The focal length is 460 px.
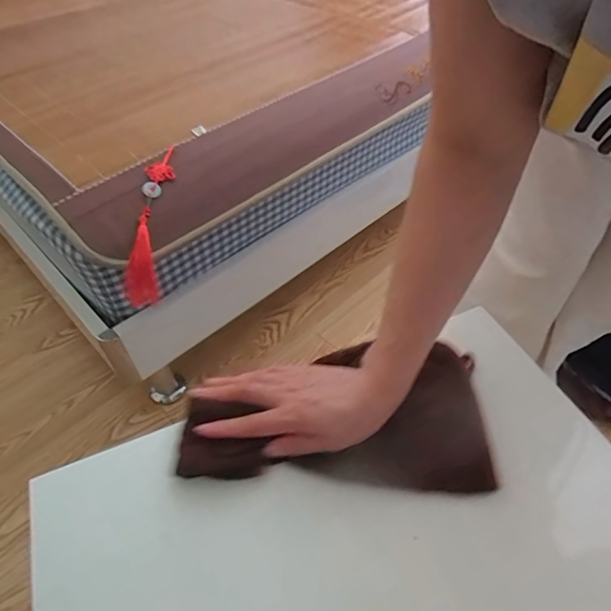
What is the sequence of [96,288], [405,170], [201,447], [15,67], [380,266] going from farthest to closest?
1. [380,266]
2. [405,170]
3. [15,67]
4. [96,288]
5. [201,447]

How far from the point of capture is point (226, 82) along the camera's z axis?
918mm

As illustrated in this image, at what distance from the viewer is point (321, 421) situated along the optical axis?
40.4cm

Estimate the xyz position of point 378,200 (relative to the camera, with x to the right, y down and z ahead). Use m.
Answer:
(0.176, -0.253, 1.101)

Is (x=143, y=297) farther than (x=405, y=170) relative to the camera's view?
No

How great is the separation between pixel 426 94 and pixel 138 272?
703 mm

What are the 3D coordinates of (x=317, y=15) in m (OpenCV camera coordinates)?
(0.031, -0.749, 1.175)

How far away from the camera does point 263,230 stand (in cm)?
87.1

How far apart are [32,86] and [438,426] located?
946mm

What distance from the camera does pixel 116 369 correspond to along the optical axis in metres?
1.017

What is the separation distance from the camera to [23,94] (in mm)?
841

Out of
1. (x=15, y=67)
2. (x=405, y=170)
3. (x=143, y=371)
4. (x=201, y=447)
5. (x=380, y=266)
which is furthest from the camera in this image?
(x=380, y=266)

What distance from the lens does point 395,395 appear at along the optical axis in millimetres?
410

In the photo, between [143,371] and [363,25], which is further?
[363,25]

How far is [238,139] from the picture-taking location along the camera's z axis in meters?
0.765

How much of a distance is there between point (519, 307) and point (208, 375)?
68.6 centimetres

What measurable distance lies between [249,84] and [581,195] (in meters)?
0.670

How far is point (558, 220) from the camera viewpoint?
550 millimetres

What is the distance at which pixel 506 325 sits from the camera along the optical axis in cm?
61.6

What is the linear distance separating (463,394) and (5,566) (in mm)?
837

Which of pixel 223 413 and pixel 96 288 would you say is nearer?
pixel 223 413

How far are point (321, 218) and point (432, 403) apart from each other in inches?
24.40

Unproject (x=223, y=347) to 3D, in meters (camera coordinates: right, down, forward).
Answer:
(-0.191, 0.099, 1.065)
